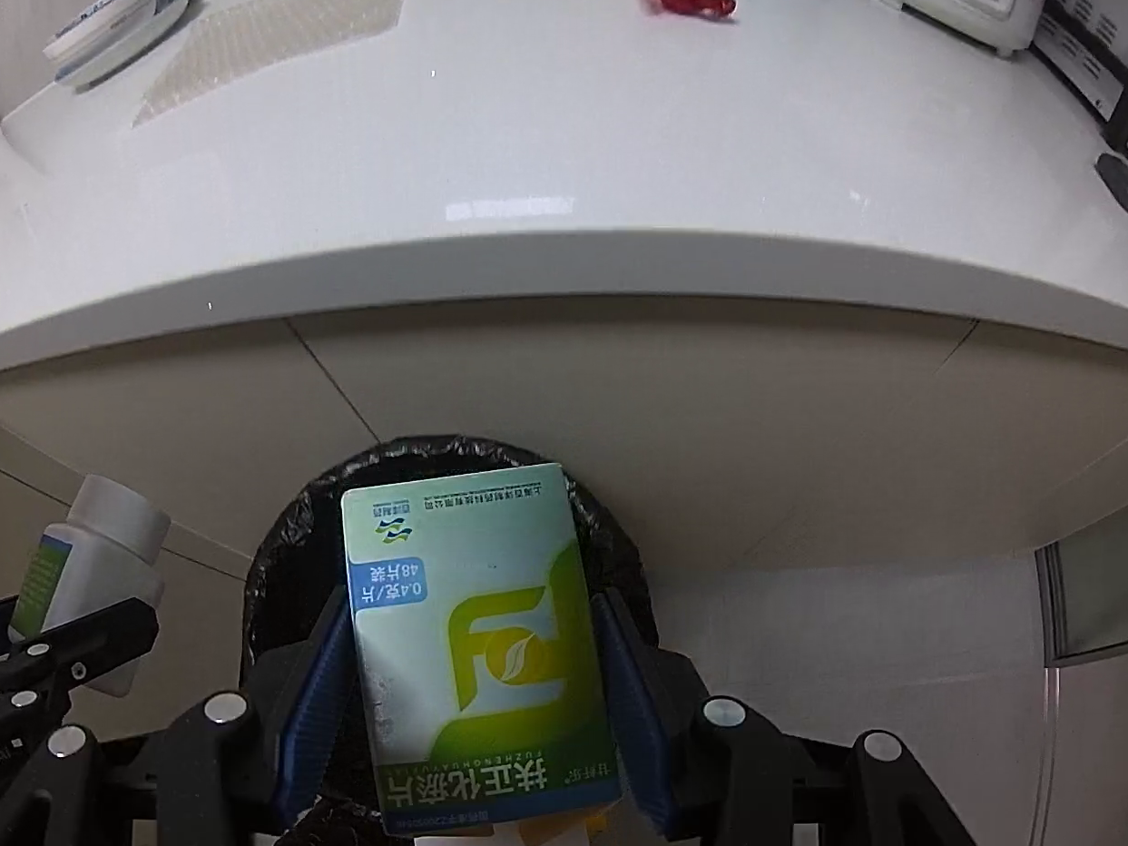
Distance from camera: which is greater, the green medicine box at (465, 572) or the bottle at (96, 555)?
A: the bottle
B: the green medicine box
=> A
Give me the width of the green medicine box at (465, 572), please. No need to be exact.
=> 5 cm
